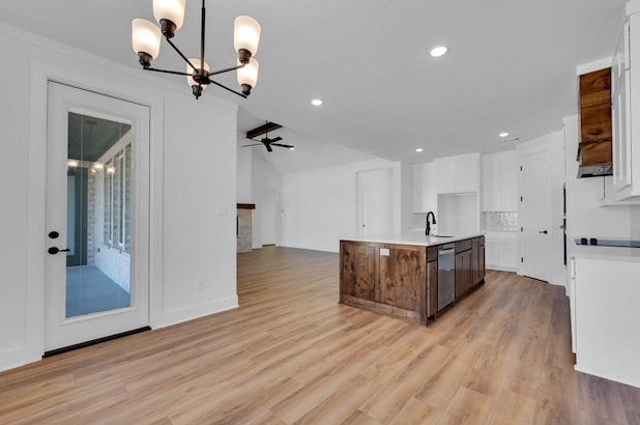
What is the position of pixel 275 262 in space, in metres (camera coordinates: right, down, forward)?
(-1.11, 1.27, 6.95)

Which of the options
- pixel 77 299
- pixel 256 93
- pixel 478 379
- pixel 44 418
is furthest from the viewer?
pixel 256 93

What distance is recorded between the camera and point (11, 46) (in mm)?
2201

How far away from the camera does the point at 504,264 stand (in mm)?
5809

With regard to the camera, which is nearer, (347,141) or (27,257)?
(27,257)

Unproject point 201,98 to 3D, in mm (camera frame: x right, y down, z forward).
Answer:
(-1405, -1345, 3293)

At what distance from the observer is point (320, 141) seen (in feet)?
25.2

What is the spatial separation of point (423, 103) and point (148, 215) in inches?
136

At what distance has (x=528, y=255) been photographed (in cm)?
512

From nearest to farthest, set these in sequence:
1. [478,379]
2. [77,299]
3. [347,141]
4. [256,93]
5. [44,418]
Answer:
[44,418] → [478,379] → [77,299] → [256,93] → [347,141]

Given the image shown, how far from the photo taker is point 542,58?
8.21ft

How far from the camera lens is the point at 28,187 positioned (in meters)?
2.25

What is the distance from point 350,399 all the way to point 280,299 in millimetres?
2288

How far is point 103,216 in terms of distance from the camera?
2.68 m

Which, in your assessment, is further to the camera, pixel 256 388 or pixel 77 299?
pixel 77 299

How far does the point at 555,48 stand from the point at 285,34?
229 centimetres

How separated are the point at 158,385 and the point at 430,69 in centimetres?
351

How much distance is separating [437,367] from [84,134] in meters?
3.71

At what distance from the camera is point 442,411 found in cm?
167

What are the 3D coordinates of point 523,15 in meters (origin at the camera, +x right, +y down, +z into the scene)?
(1.45, -1.40, 1.96)

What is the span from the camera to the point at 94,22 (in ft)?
6.98

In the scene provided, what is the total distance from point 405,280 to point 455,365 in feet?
3.46

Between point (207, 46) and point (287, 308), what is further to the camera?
point (287, 308)
